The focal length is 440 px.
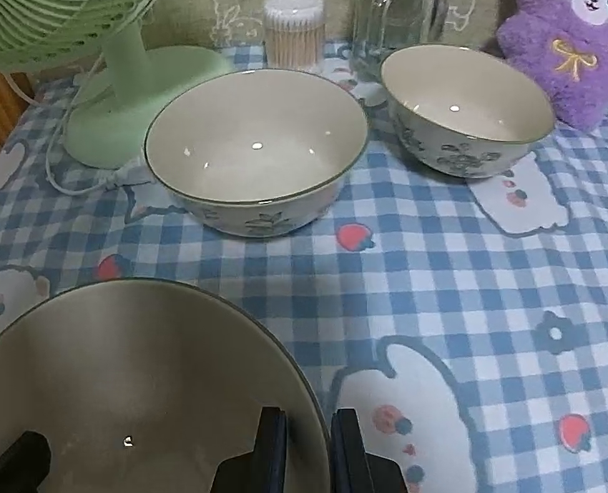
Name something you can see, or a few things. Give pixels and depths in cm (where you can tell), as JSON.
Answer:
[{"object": "glass jar", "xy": [405, 0]}, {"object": "smaller floral bowl", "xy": [466, 111], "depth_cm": 31.9}, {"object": "purple plush toy", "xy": [577, 28], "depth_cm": 30.5}, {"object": "wide floral bowl", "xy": [255, 164], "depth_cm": 28.6}]

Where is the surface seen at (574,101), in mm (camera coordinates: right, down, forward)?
(253, -147, 347)

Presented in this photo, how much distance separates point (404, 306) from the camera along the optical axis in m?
0.252

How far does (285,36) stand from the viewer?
0.360m

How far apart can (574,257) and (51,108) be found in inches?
19.54

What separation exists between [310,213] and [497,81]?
199 millimetres

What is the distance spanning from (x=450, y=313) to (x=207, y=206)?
15.1 centimetres

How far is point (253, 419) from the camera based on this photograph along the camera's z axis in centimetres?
13.2

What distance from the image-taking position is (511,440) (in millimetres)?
202

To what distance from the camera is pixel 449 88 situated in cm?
31.8

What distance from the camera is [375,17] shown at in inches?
12.87

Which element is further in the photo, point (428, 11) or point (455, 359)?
point (428, 11)

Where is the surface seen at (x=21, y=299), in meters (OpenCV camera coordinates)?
(-0.195, 0.029, 0.258)

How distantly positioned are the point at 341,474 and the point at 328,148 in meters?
0.217

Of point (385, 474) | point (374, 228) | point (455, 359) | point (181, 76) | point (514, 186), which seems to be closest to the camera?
point (385, 474)

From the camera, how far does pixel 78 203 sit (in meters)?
0.309

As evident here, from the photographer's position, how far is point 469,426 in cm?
20.8

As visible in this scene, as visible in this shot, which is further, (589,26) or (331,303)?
(589,26)
